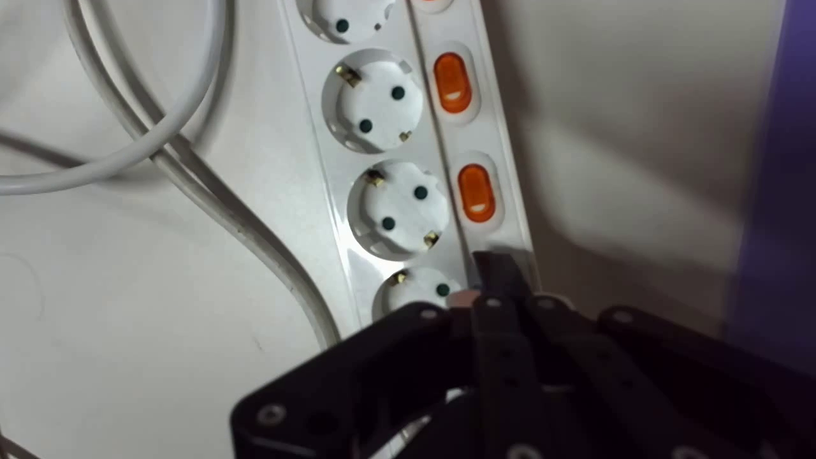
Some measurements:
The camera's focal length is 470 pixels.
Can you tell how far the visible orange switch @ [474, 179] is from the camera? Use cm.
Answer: 17.8 centimeters
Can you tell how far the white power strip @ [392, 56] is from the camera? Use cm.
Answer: 18.3 centimeters
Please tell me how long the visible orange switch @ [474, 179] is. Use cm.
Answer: 2.3 centimeters
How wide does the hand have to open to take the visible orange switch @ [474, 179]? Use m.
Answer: 0.012 meters
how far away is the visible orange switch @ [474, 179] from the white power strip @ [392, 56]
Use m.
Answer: 0.058 meters
